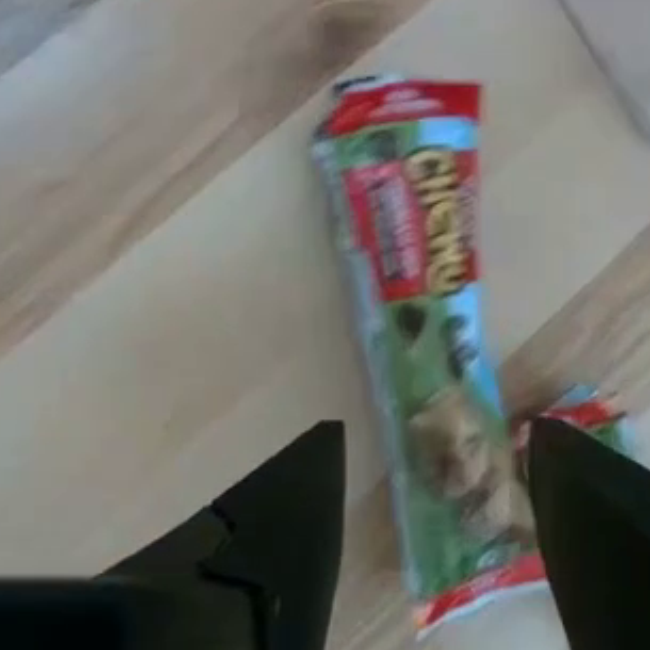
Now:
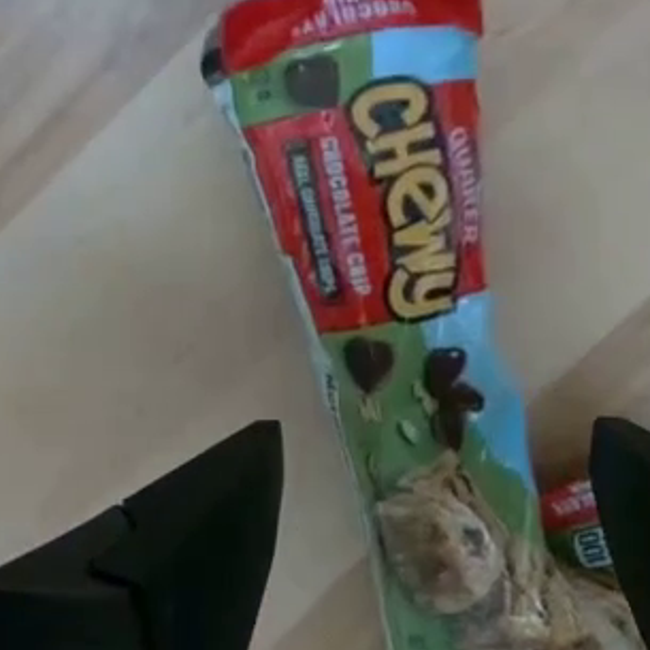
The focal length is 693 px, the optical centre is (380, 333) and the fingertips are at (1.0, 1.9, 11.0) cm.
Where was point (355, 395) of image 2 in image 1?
[400, 343]
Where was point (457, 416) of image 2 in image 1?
[460, 363]
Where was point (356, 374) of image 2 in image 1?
[404, 327]
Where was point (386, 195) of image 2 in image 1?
[426, 215]
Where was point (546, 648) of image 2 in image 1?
[512, 529]
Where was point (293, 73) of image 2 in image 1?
[373, 139]
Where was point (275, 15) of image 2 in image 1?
[363, 104]
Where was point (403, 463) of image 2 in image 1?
[429, 390]
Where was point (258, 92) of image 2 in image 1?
[352, 148]
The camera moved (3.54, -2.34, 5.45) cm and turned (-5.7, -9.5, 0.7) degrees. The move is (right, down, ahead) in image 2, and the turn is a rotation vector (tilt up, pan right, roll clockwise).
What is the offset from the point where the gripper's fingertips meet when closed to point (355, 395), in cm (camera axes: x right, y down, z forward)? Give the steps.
In image 1: (400, 343)
Lens distortion: small
With the camera's turn undone = (400, 343) rotated by (5.7, 9.5, -0.7) degrees = (517, 272)
Disparity in x = 517 - 355 = 162 px
Pixels from centre = 517 - 380 = 137 px
Depth = (focal length * move right - pixels from centre * move ahead) / disparity = (693 * 3.54 - 137 * 5.45) / 162 = (2453.22 - 746.65) / 162 = 1706.57 / 162 = 10.5 cm
Right of the camera = (x - centre x) * depth / focal length = (355 - 380) * 10.5 / 693 = -0.4 cm
Down from the camera = (y - centre y) * depth / focal length = (395 - 333) * 10.5 / 693 = 0.9 cm
From the fingertips = (right, down, depth) - fingertips = (-0.4, 0.9, 10.5) - (1.0, 1.9, 11.0) = (-1.4, -1.0, -0.5) cm
Would closing now pinch that exact spot? maybe
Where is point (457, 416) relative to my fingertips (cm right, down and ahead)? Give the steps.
In image 1: (460, 363)
Lens distortion: small
With the camera's turn undone = (460, 363) rotated by (5.7, 9.5, -0.7) degrees = (580, 292)
Disparity in y = 292 - 416 = -124 px
Pixels from centre = 292 - 333 = -41 px
Depth = (focal length * move down - pixels from centre * move ahead) / disparity = (693 * (-2.34) - (-41) * 5.45) / (-124) = (-1621.62 - (-223.45)) / (-124) = -1398.17 / (-124) = 11.3 cm
Right of the camera = (x - centre x) * depth / focal length = (457 - 380) * 11.3 / 693 = 1.3 cm
Down from the camera = (y - centre y) * depth / focal length = (416 - 333) * 11.3 / 693 = 1.4 cm
From the fingertips = (right, down, depth) - fingertips = (1.3, 1.4, 11.3) - (1.0, 1.9, 11.0) = (0.3, -0.5, 0.3) cm
Would closing now pinch that exact spot? maybe
